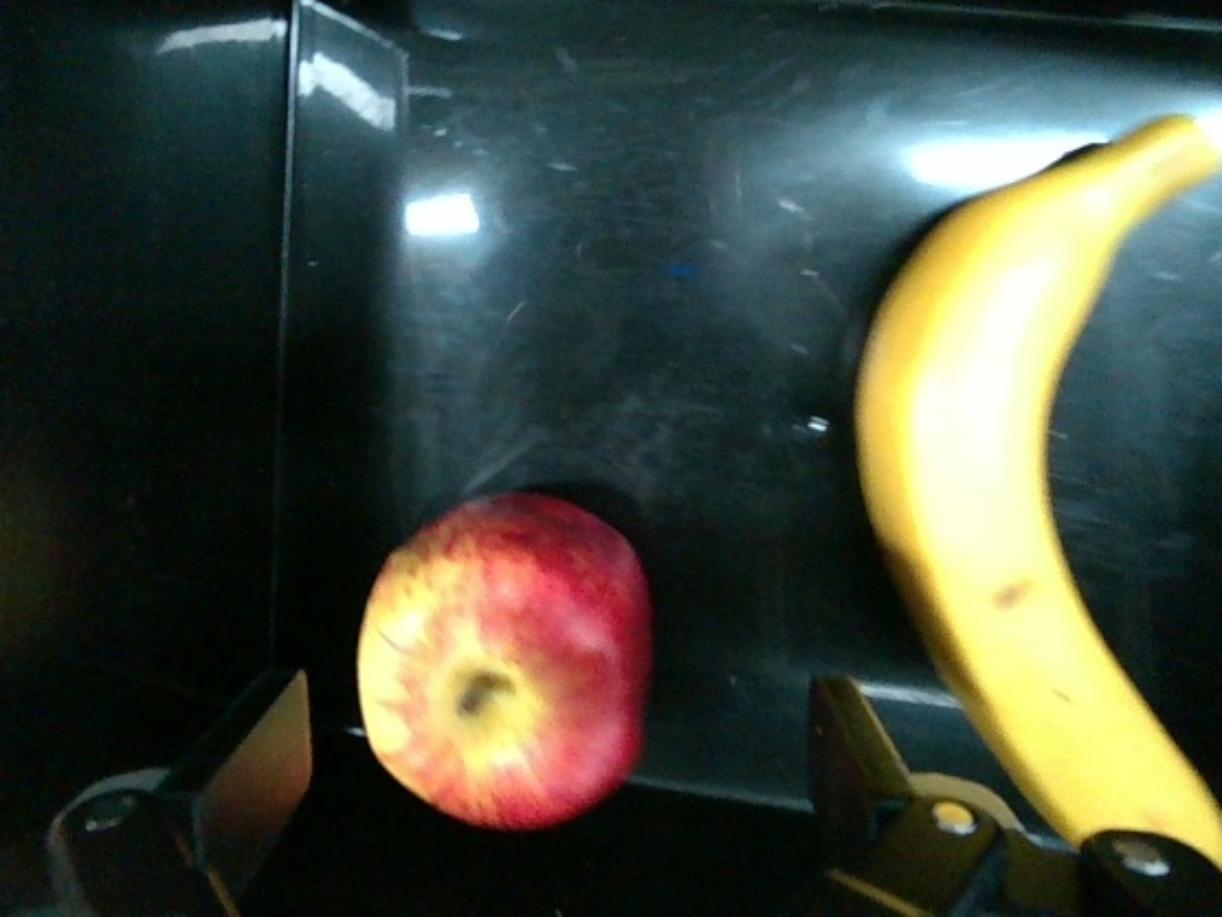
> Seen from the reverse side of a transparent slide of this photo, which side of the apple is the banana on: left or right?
left
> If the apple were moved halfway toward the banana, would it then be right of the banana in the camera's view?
no
